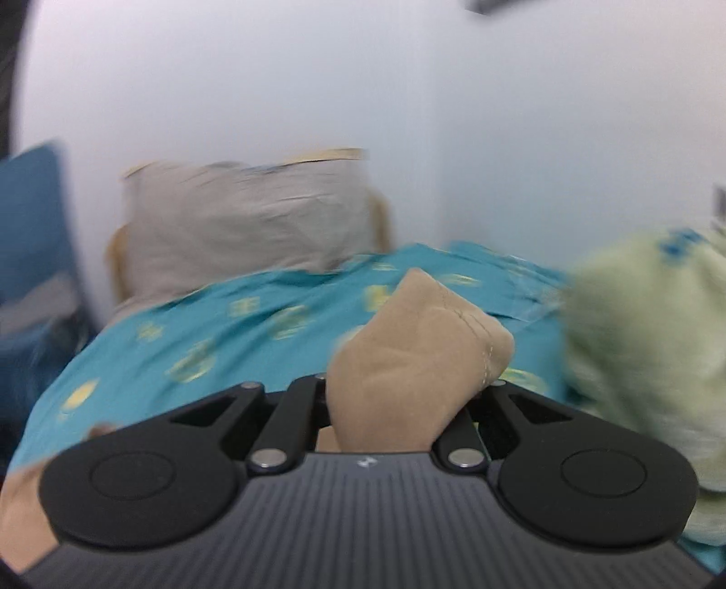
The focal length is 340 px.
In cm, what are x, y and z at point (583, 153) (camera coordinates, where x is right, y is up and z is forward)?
(49.2, 29.1, 61.7)

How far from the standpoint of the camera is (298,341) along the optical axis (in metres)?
0.473

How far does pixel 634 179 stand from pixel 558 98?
274 millimetres

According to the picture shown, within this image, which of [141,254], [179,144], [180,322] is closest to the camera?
[180,322]

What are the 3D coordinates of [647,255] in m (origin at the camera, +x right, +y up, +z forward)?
(0.220, 0.019, 0.198)

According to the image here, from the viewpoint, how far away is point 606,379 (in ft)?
0.705

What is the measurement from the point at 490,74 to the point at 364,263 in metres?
0.666

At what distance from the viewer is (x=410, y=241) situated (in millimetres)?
1194

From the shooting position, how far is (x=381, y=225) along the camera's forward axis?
1.016 m

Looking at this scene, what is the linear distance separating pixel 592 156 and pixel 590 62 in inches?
8.88

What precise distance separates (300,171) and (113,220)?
2.043 ft

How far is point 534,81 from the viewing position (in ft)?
2.202

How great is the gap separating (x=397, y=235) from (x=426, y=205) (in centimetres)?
15.9

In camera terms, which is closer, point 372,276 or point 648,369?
point 648,369

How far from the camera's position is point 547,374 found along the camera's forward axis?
0.357 metres

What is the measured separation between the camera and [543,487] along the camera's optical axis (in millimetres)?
45

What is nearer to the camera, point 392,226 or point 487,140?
point 487,140

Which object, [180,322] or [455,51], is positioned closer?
[180,322]

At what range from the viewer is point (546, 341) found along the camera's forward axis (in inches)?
17.14

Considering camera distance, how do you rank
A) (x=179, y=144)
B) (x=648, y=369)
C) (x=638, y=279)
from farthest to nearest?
(x=179, y=144)
(x=638, y=279)
(x=648, y=369)

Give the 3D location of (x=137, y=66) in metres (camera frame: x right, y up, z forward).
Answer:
(-0.732, 0.679, 0.715)

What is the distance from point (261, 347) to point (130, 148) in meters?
0.828

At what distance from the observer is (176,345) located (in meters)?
0.466
